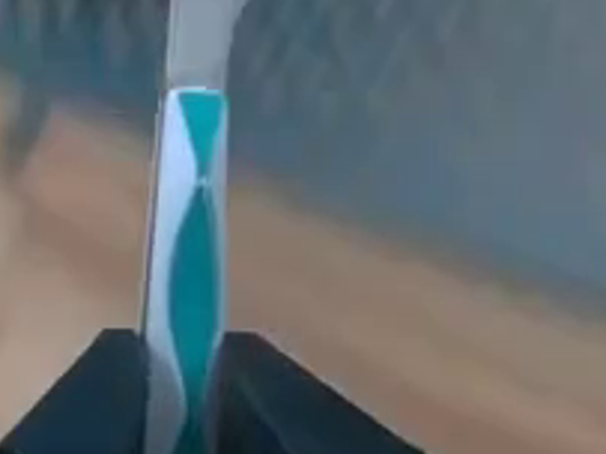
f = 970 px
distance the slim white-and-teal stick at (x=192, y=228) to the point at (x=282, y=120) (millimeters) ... 136
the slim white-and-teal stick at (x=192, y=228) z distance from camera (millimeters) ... 106
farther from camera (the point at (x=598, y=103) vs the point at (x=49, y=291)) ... point at (x=49, y=291)
